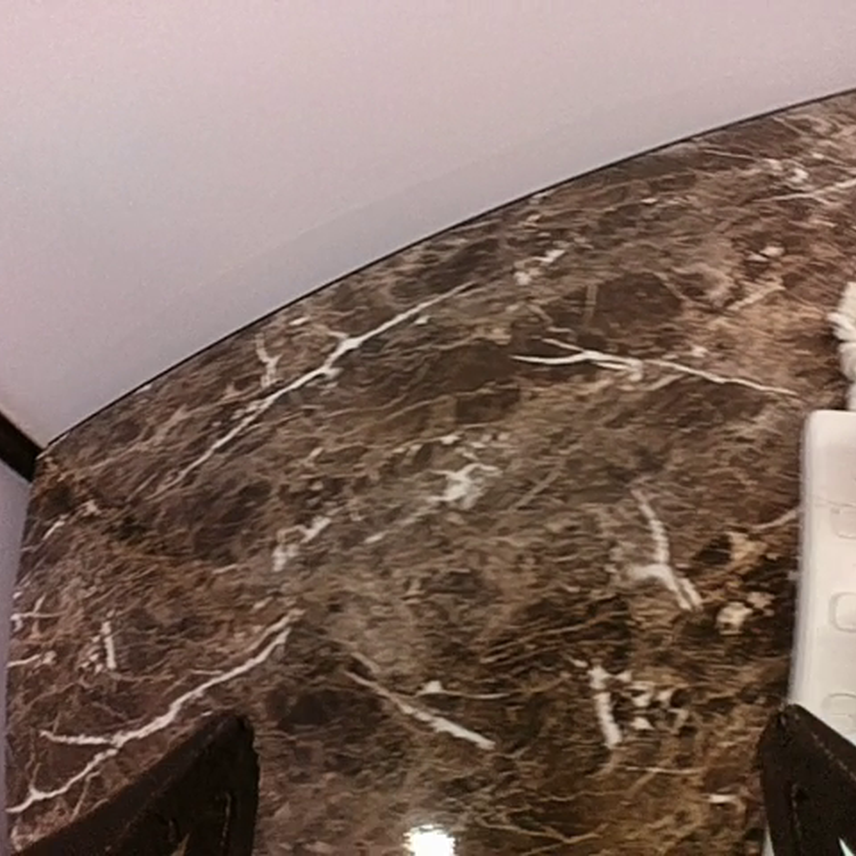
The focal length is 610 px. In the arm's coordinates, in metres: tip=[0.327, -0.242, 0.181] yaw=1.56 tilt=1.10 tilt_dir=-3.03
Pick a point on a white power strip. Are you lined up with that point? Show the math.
White power strip: pixel (844, 623)
Where the gripper would land, going straight down: (607, 802)
Gap right in the image: about 0.104 m
Gap up in the image: about 0.054 m
Image right, in the arm's axes = (cos(yaw), sin(yaw)) = (cos(1.56), sin(1.56)) = (0.011, 1.000)
Image up, in the arm's axes = (-sin(yaw), cos(yaw)) = (-1.000, 0.011)
Move = gap right * image right + gap up * image up = 0.104 * (0.011, 1.000) + 0.054 * (-1.000, 0.011) = (-0.053, 0.105) m
Goal = tip + move = (0.327, -0.242) + (-0.053, 0.105) = (0.274, -0.137) m
Length of the move = sqrt((-0.053)^2 + 0.105^2) = 0.118 m
Lined up (within 0.02 m)? 0.118 >= 0.02, so no
